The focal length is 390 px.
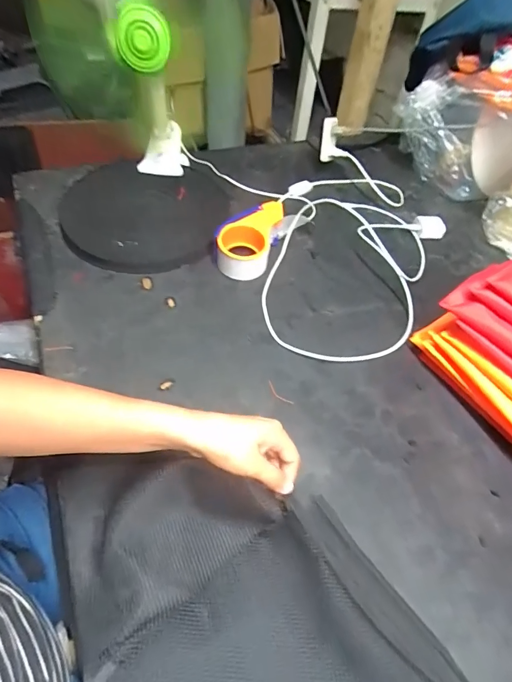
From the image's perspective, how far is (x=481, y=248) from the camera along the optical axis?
72.3 centimetres

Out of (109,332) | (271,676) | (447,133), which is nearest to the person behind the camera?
(271,676)

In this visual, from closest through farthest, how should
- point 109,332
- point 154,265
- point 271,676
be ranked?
1. point 271,676
2. point 109,332
3. point 154,265

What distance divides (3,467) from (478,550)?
88.5cm

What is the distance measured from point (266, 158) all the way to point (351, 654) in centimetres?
84.6

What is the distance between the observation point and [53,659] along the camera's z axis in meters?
0.336

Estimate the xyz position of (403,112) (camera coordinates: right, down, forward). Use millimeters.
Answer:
(300, -465, 789)

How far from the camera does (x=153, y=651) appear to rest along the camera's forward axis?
0.321 metres

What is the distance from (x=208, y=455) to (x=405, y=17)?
1.397m

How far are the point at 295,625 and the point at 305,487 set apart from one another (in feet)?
0.382

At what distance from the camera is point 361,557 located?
1.239ft

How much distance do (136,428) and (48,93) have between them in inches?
50.55

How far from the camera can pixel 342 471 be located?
0.435 m

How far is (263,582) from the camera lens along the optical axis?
35.2cm

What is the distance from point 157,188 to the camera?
0.720m

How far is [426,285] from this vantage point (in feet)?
2.106

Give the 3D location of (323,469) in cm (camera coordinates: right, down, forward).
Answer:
(7.4, 14.1, 42.7)

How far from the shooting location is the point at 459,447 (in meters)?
0.471

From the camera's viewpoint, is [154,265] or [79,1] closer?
[154,265]

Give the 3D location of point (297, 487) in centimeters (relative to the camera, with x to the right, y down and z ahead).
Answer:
(4.2, 15.0, 39.5)

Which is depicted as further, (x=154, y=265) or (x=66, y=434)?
(x=154, y=265)

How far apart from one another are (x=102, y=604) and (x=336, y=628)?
20.2 cm

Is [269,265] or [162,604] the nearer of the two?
[162,604]
